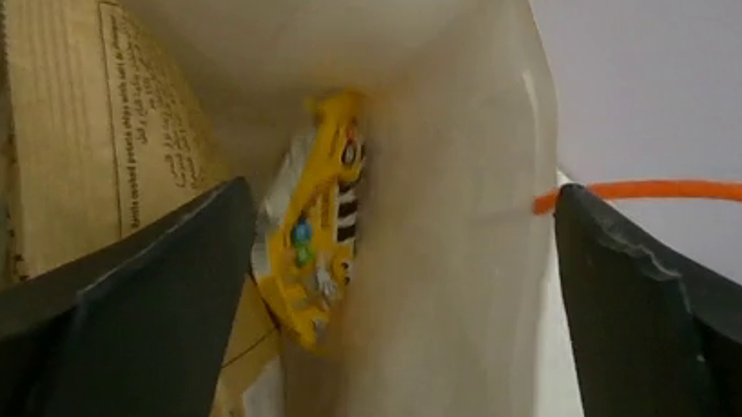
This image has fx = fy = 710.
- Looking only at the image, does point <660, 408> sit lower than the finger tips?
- yes
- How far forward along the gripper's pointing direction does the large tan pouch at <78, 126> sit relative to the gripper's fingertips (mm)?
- 19 mm
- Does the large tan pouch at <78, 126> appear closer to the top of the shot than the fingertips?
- yes
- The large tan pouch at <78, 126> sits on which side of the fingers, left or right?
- left
